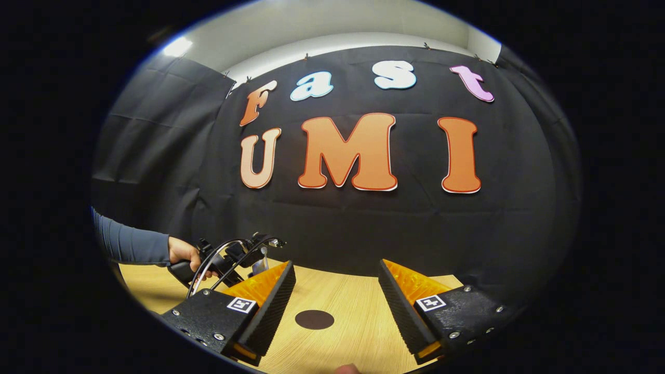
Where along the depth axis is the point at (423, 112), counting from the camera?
44.1cm
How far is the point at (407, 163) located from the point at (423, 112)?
21.9cm
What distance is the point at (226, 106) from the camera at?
81.6cm
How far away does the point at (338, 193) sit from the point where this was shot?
56.4cm
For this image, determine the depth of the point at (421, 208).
46.5cm
